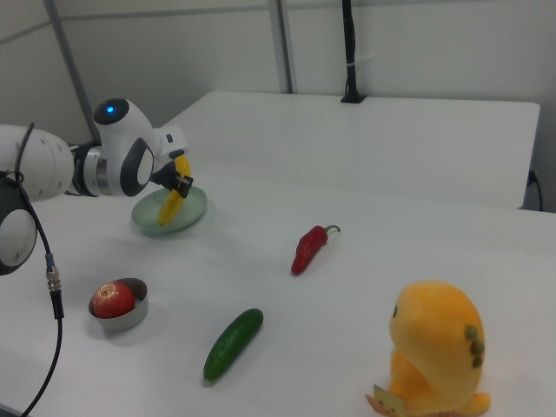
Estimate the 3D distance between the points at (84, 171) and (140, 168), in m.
0.10
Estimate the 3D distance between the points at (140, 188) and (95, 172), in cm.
8.6
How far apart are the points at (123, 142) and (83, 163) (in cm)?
8.5
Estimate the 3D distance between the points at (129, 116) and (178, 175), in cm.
24.1
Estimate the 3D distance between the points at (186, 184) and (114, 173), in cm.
24.5
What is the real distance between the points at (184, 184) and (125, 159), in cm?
23.5
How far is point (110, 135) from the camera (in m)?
0.97
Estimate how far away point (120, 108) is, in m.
0.98
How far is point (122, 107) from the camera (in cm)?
97.9
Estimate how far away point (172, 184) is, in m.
1.22
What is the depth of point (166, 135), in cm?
110.9
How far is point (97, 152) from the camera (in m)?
0.99
